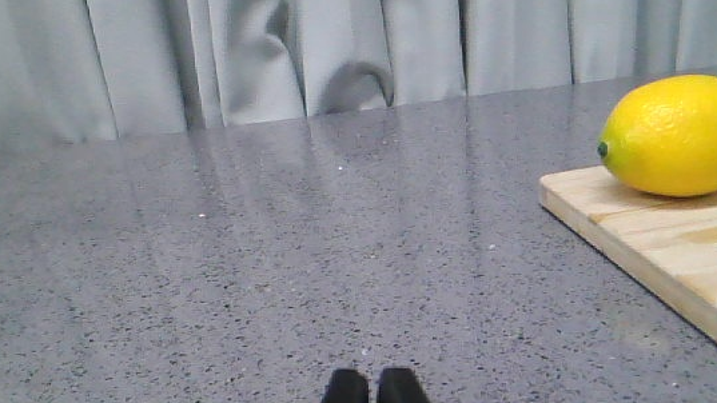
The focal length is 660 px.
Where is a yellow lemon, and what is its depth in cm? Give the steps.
Location: (682, 135)
Edges: (682, 75), (682, 195)
Size in the image = 195 - 75 = 120 px
Real size ~ 6.3 cm
Distance from the camera = focal length * real size / size in the image = 660 * 6.3 / 120 = 34.6 cm
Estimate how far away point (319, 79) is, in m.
0.705
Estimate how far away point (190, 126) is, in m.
0.727
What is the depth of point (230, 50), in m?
0.683
